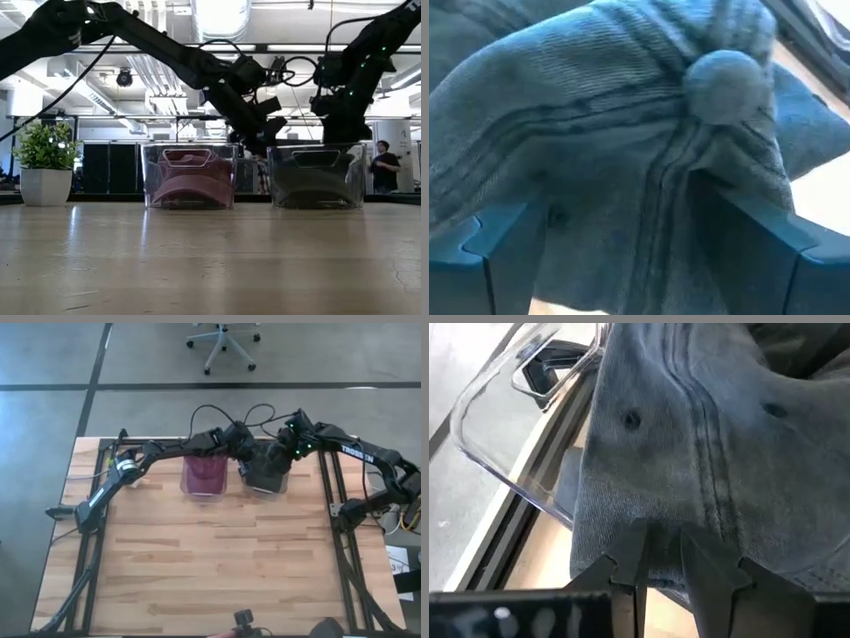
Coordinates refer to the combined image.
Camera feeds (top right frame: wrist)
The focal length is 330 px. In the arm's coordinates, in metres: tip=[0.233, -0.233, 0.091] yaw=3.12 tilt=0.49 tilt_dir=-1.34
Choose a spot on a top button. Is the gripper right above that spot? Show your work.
Top button: at (723, 84)
Spot straight below the gripper: (625, 189)
Error right in the image ~ 0.023 m
Error up in the image ~ 0.026 m
Image right, in the arm's axes = (cos(yaw), sin(yaw)) = (cos(3.12), sin(3.12)) = (-1.000, 0.022)
Image up, in the arm's axes = (-sin(yaw), cos(yaw)) = (-0.022, -1.000)
Move = error right * image right + error up * image up = 0.023 * (-1.000, 0.022) + 0.026 * (-0.022, -1.000) = (-0.024, -0.025) m
Target = tip + move = (0.233, -0.233) + (-0.024, -0.025) = (0.209, -0.258) m
Distance to move = sqrt((-0.024)**2 + (-0.025)**2) = 0.035 m
Lined up (within 0.02 m)? 0.035 >= 0.02, so no
